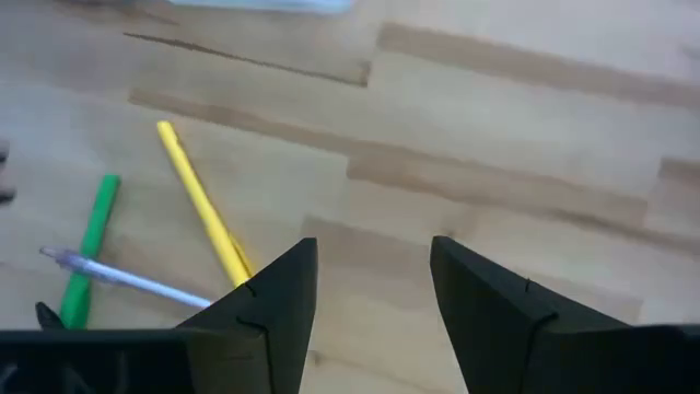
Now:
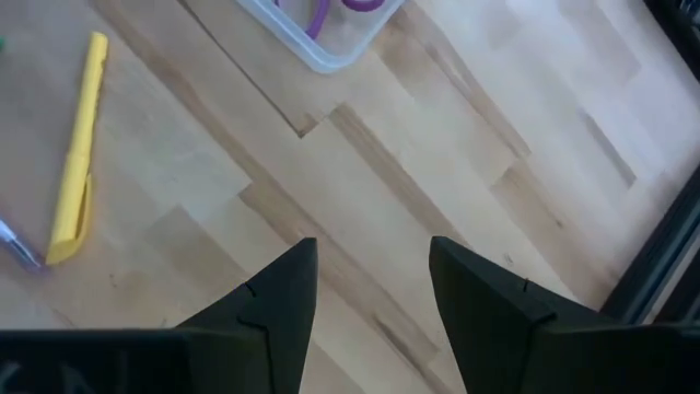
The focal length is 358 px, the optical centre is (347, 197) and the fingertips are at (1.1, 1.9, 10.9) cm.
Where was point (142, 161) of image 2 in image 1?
[255, 198]
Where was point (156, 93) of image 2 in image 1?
[225, 136]
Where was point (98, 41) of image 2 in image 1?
[164, 127]
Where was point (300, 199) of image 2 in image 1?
[402, 144]
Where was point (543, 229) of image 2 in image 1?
out of view
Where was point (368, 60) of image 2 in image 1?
out of view
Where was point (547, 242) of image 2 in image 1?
out of view
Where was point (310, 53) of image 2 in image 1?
[315, 2]
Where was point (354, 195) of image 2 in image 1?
[452, 104]
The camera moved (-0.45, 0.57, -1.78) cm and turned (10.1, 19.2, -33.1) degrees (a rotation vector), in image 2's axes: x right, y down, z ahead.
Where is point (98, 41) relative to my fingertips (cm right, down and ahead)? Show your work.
In image 1: (164, 127)
Lens distortion: small
Corrected for the turn = (164, 127) rotated by (-10.1, -19.2, 33.1) degrees = (68, 37)
Shift in x = 68 - 98 = -30 px
Pixels from centre = 68 - 347 = -279 px
Depth = (focal length × move right - pixels from centre × move ahead) / shift = (358 × (-0.45) - (-279) × (-1.78)) / (-30) = (-161.1 - 496.62) / (-30) = -657.72 / (-30) = 21.9 cm
Right of the camera ≈ -15.5 cm
Down from the camera ≈ -9.7 cm
Offset = (right, down, depth) - fingertips = (-15.5, -9.7, 21.9) - (1.1, 1.9, 10.9) = (-16.6, -11.6, 11.0) cm
Between the fingers? no
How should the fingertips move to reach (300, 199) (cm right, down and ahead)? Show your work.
In image 1: (402, 144)
Lens distortion: small, but the parallax is too slight for a reliable depth
Depth ≈ 24.7 cm
Right of the camera = (x - centre x) × depth / focal length = (300 - 347) × 24.7 / 358 = -3.2 cm
Down from the camera = (y - centre y) × depth / focal length = (199 - 197) × 24.7 / 358 = 0.1 cm
Offset = (right, down, depth) - fingertips = (-3.2, 0.1, 24.7) - (1.1, 1.9, 10.9) = (-4.3, -1.8, 13.8) cm
Between the fingers? no
